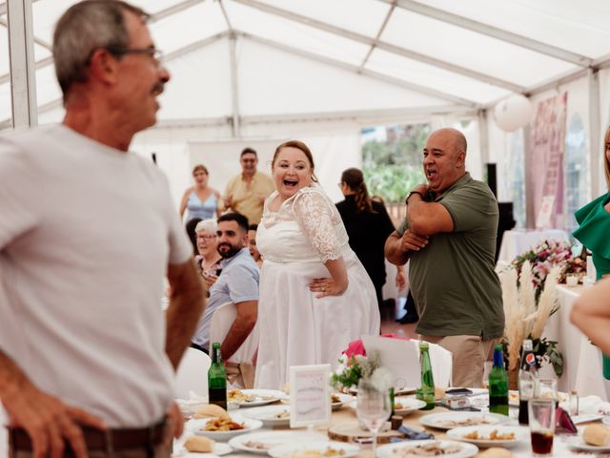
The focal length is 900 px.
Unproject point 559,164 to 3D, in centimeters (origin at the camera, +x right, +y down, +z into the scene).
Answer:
(289, -73, 1022)

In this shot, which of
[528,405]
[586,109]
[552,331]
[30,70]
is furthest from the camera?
[586,109]

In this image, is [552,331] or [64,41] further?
[552,331]

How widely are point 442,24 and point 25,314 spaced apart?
354 inches

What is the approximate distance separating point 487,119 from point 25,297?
13.0m

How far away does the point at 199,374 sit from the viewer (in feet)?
12.0

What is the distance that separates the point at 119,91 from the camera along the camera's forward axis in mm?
1479

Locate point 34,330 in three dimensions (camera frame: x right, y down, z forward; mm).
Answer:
(-418, 157, 1394)

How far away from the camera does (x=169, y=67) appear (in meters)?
14.0

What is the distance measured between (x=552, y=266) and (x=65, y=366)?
4.90 meters

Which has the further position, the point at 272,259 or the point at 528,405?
the point at 272,259

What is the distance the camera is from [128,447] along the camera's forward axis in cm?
144

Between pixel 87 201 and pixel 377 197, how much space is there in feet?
27.6

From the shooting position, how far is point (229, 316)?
4816mm

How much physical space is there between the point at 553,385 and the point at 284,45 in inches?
474

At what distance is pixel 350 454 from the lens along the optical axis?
2.21 metres

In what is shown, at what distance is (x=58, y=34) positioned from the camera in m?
1.47

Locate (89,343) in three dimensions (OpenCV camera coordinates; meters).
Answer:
(-0.34, 0.18, 1.40)

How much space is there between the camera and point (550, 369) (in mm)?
5348

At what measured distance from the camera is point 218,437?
250cm

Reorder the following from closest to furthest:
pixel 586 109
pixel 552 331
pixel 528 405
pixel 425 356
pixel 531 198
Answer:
pixel 528 405 < pixel 425 356 < pixel 552 331 < pixel 586 109 < pixel 531 198

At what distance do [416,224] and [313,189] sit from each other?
0.58m
